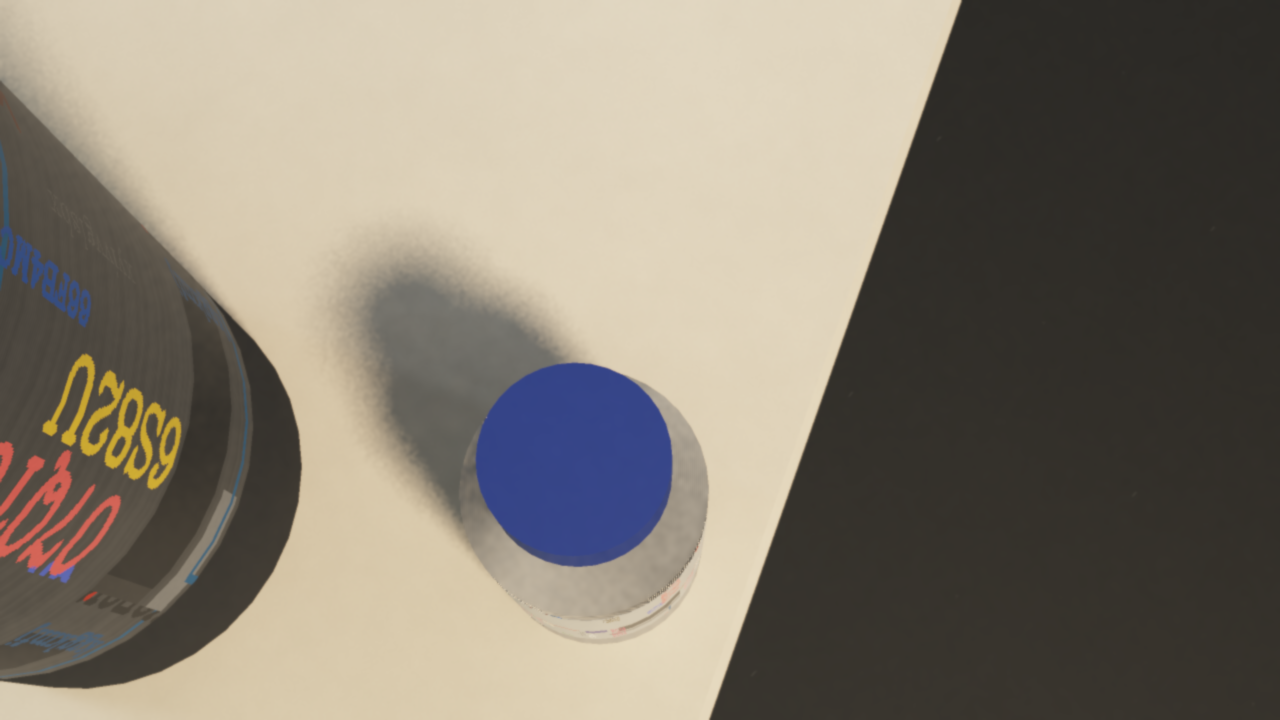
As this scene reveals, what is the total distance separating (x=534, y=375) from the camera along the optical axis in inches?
9.36

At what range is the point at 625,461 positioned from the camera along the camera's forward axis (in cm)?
23.4

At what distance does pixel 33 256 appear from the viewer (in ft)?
0.621

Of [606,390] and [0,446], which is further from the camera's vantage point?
[606,390]

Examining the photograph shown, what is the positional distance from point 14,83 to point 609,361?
0.151m

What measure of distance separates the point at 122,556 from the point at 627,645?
0.363 feet

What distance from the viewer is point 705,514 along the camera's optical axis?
260mm

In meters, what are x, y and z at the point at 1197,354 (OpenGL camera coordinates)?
(0.418, 0.004, -1.155)

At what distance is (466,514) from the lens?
258 mm

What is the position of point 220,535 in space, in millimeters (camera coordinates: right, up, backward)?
(-77, -32, -282)

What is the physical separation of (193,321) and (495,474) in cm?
6.4

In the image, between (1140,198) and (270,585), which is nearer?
(270,585)

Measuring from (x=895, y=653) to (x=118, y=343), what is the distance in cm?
94.6

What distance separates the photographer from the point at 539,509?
233 millimetres

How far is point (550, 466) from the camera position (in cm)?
23.4

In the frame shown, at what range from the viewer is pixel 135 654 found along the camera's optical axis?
29.2 centimetres

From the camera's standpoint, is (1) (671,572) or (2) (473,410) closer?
(1) (671,572)

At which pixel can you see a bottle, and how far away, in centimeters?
[587, 501], 23.3 centimeters
